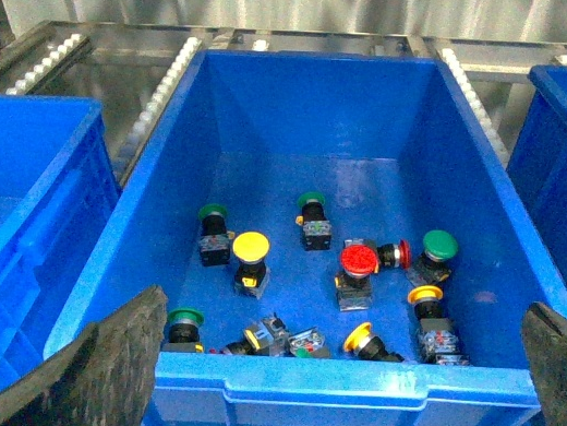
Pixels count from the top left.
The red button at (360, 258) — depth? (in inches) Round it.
About 18 inches from the camera.
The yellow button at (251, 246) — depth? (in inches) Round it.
About 19 inches from the camera.
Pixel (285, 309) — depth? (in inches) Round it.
About 19 inches from the camera.
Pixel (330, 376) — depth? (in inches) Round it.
About 10 inches from the camera.
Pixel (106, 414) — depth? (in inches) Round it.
About 3 inches from the camera.
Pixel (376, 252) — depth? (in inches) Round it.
About 21 inches from the camera.
